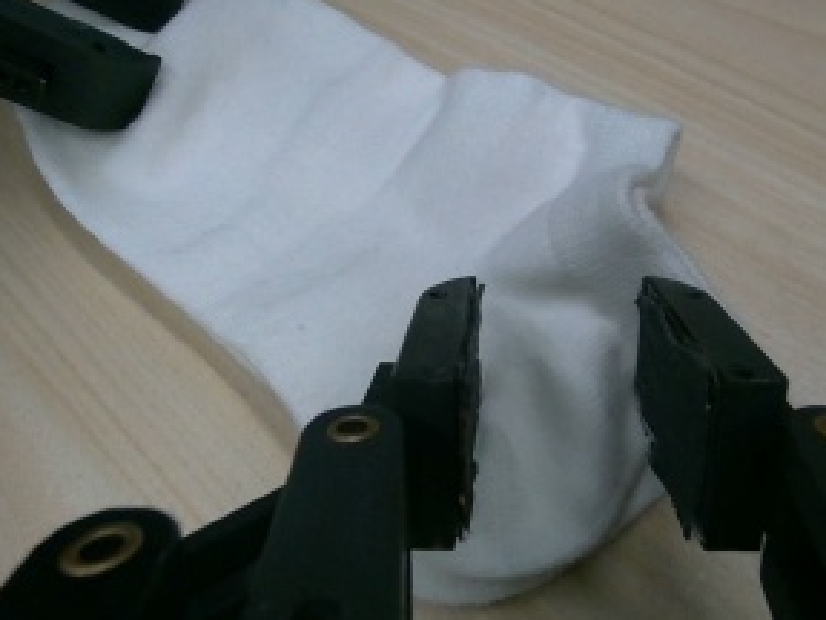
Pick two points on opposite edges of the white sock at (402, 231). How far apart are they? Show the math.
Actual span ≈ 7.8 cm
Edges: (252, 368), (555, 92)
Span in pixels = √((555 - 252)² + (368 - 92)²) = 410 px
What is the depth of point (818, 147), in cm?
13.9
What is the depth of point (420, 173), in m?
0.13
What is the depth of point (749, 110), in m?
0.15
